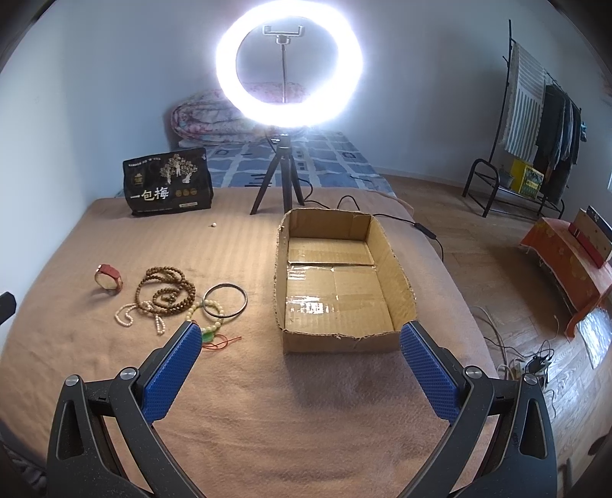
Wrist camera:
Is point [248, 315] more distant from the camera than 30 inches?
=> No
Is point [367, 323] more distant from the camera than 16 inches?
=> No
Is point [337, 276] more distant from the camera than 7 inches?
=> Yes
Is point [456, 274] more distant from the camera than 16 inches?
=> Yes
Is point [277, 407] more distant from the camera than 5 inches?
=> Yes
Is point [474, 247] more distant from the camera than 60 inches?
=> No
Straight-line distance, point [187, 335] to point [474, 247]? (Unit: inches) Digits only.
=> 54.1
